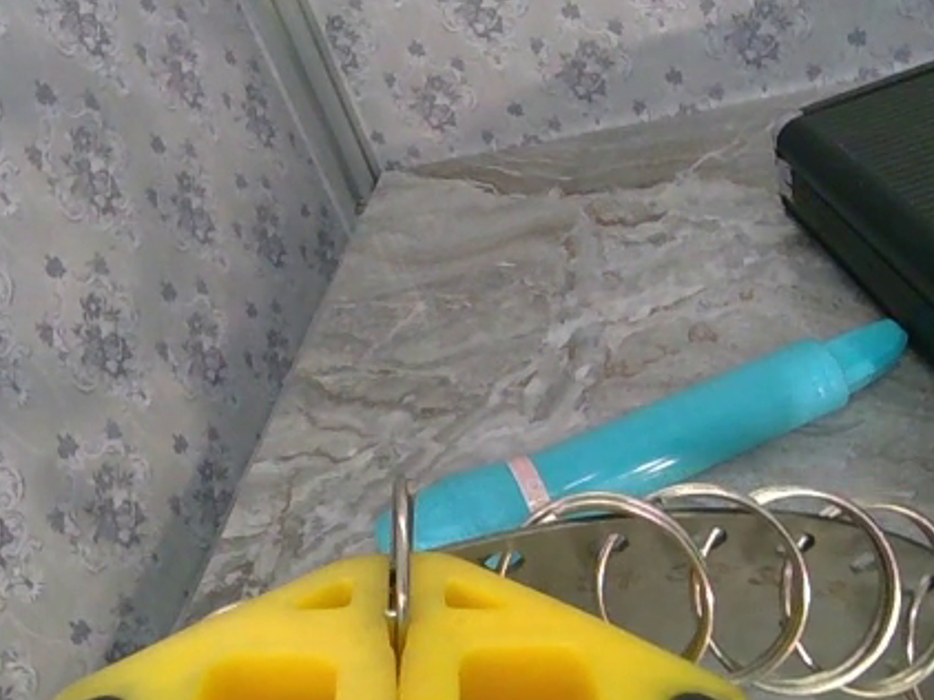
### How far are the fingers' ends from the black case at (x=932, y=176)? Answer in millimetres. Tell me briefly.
About 362 mm.

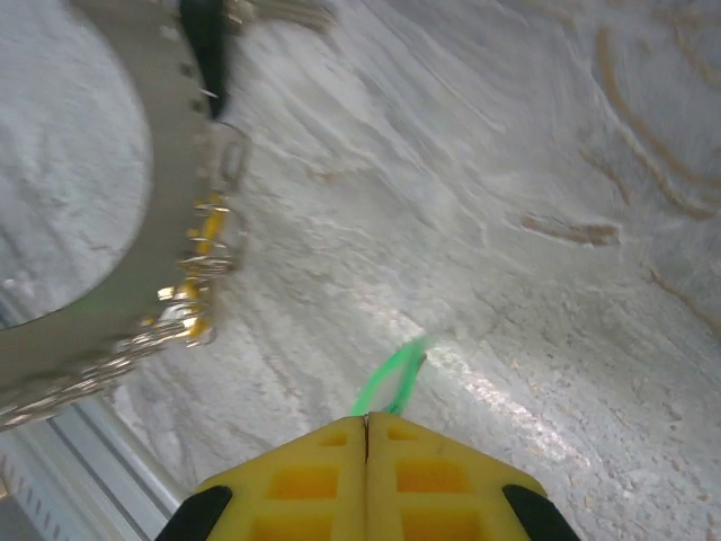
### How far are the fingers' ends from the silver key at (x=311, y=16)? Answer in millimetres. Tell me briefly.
About 131 mm.

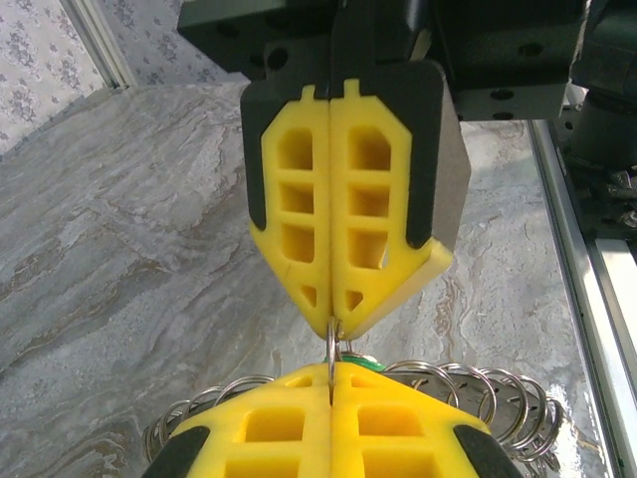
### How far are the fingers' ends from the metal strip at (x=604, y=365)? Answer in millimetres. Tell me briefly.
About 232 mm.

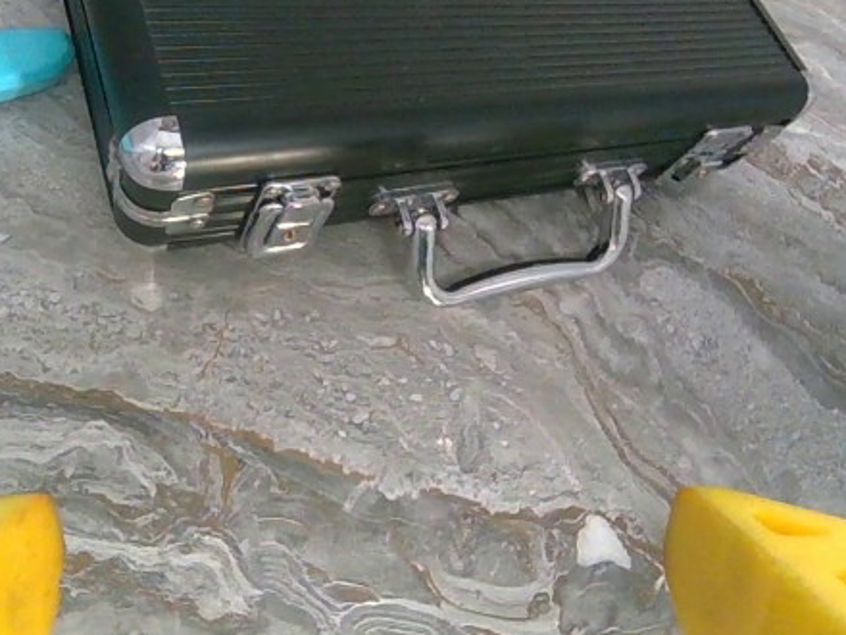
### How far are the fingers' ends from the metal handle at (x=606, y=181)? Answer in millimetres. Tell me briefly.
About 245 mm.

